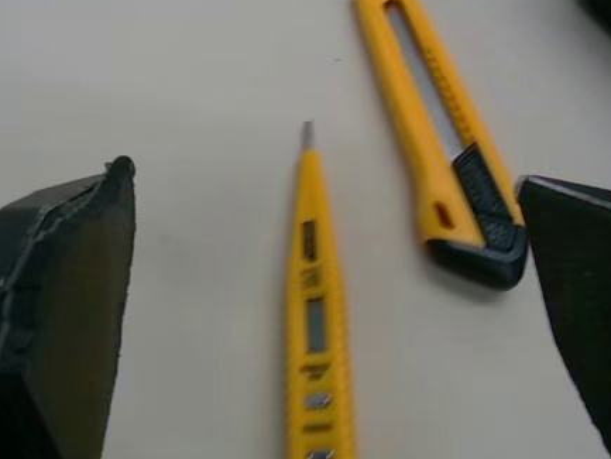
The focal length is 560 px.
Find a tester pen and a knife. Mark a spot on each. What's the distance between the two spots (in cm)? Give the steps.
Tester pen: pixel (315, 335), depth ≈ 16.6 cm
Knife: pixel (428, 122), depth ≈ 21.0 cm
Gap across the image ≈ 8.5 cm
Depth gap = 21.0 - 16.6 = 4.4 cm
Total distance = √(gap across the image² + depth gap²) = √(8.5² + 4.4²) = 9.6 cm
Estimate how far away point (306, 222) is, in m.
0.186
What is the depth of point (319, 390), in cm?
15.7
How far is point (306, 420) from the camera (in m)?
0.153
